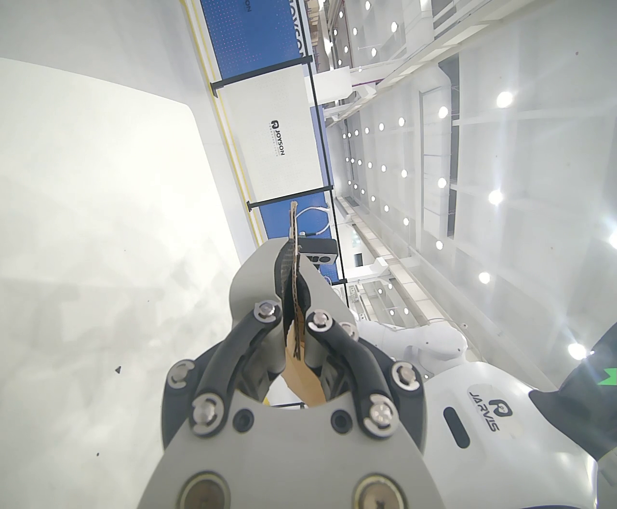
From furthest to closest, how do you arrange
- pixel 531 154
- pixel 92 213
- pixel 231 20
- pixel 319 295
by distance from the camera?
pixel 531 154, pixel 231 20, pixel 92 213, pixel 319 295

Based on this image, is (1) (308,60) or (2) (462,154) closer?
(1) (308,60)

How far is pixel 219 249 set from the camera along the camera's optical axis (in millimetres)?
614

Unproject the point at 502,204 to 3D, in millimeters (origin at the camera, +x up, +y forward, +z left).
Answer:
(916, 3711, -3514)

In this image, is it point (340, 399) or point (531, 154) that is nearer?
point (340, 399)

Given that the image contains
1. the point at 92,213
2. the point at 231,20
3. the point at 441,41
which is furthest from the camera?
the point at 441,41

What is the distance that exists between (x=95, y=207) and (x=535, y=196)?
16.021 feet

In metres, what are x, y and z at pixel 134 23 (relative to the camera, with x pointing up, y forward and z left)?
(1.478, 1.291, 1.009)

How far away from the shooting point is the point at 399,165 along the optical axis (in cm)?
601.0

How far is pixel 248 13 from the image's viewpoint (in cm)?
221.5

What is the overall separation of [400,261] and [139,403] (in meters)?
6.963

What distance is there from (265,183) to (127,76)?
6.244 feet

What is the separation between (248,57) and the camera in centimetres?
240.0

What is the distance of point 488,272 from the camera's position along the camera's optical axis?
418.0 cm

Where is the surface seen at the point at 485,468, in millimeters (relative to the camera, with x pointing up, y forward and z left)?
(-313, 307, -286)

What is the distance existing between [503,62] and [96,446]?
5.474 m

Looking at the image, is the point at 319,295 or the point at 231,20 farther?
the point at 231,20

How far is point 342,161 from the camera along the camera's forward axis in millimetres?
7646

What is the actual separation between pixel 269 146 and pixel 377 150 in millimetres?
5240

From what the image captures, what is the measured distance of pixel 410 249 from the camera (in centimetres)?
620.7

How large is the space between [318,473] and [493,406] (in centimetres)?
49.0

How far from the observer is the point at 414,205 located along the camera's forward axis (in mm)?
5720

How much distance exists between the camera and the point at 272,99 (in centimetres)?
257.1
